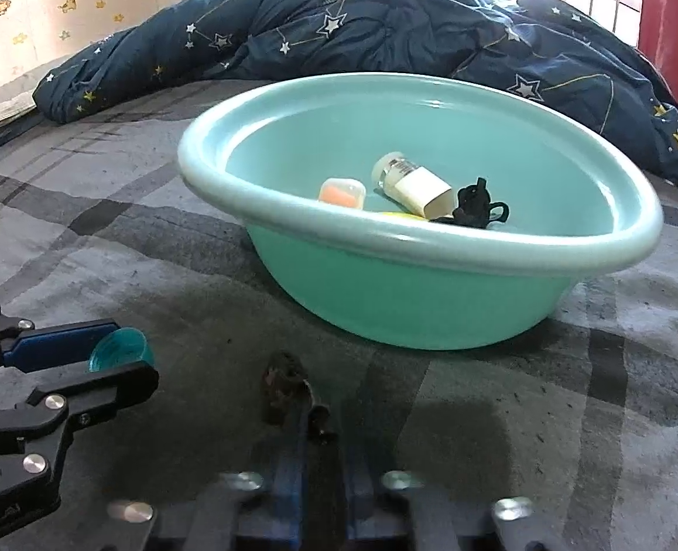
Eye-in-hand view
<question>how far between point 528,418 and point 471,472
Report lengths in centimetres. Leave out the unit.</question>
<answer>4.0</answer>
<question>Now find how far point 428,519 is from point 125,259. Report lengths in centimetres. Leave out the unit.</question>
<answer>25.7</answer>
<question>Point 69,265 is how far from the camera, in centimetres? Leave out the unit.</question>
<answer>23.2</answer>
<question>How far is point 69,265 located from point 412,171, in centimetres? Leave out the unit.</question>
<answer>28.4</answer>
<question>From where this photo was taken, how far away is point 412,171, in centimetres? Leave out the unit.</question>
<answer>26.7</answer>
